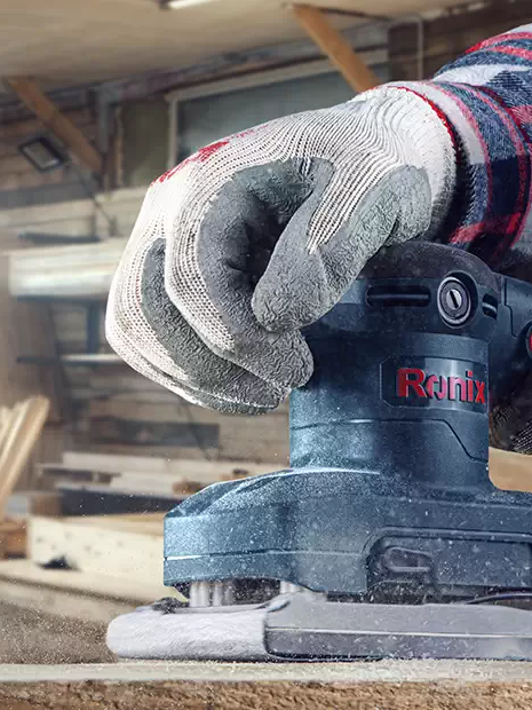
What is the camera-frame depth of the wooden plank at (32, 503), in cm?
477.7
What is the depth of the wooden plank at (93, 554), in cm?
292.4
